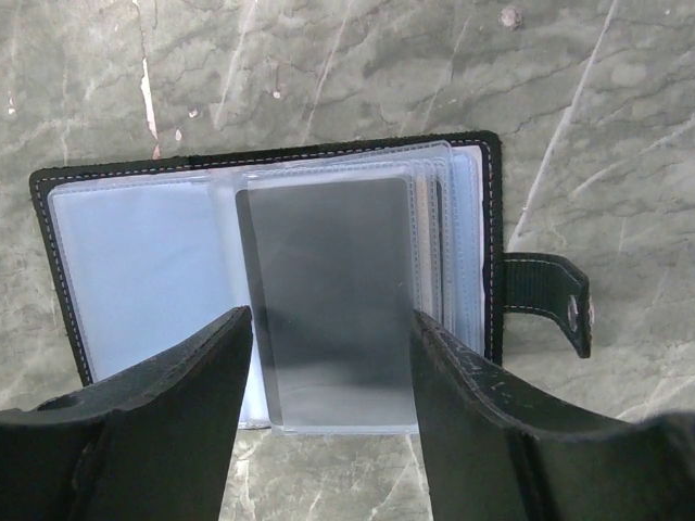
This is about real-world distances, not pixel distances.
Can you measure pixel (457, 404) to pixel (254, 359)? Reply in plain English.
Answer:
Estimated: 96 millimeters.
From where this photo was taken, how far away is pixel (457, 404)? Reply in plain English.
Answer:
I'd say 84 millimeters.
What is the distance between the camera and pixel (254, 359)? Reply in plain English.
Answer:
I'd say 164 millimeters.
